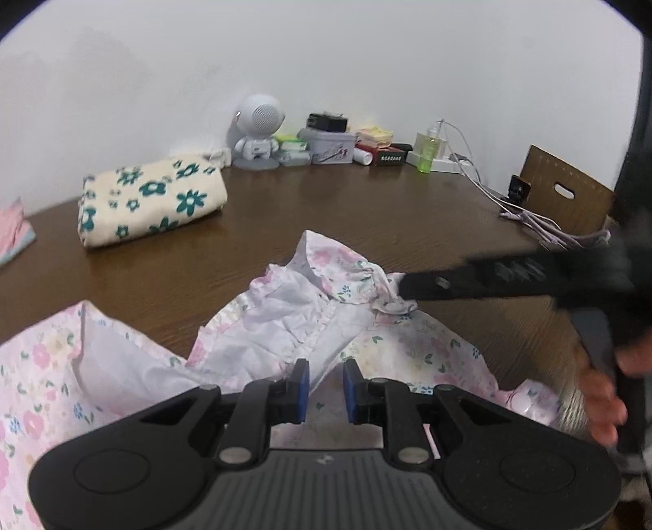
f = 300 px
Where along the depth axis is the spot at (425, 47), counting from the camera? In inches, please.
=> 23.0 inches, roughly.
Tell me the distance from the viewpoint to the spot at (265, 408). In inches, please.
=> Estimated at 3.2 inches.
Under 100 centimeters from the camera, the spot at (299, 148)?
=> Yes.
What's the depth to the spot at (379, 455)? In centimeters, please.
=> 6.1 centimeters.
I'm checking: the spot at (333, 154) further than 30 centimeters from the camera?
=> Yes.
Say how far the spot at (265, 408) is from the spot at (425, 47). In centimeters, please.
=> Around 91.0 centimeters.
